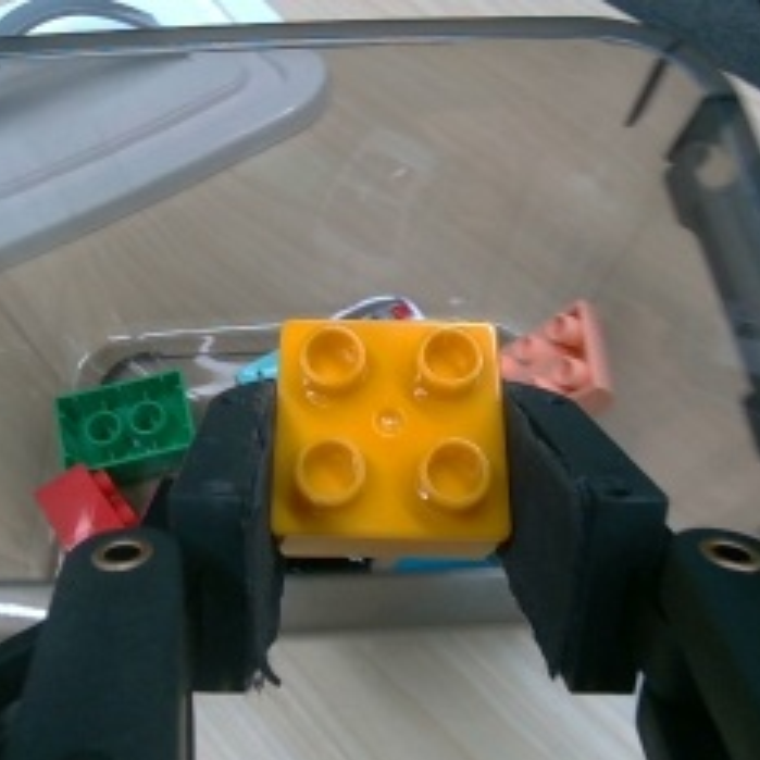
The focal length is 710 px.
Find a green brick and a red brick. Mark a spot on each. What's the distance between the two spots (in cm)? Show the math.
Green brick: pixel (119, 425), depth ≈ 25.9 cm
Red brick: pixel (86, 500), depth ≈ 23.6 cm
Gap in the image plane ≈ 2.4 cm
Depth gap = 25.9 - 23.6 = 2.3 cm
Total distance = sqrt(gap in the image plane^2 + depth gap^2) = sqrt(2.4^2 + 2.3^2) = 3.3 cm
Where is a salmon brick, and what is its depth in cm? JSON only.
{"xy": [565, 360], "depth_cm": 23.2}
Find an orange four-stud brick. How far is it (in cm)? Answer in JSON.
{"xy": [389, 428], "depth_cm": 10.0}
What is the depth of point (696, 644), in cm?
6.2
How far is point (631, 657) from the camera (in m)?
0.077
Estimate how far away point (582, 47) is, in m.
0.201
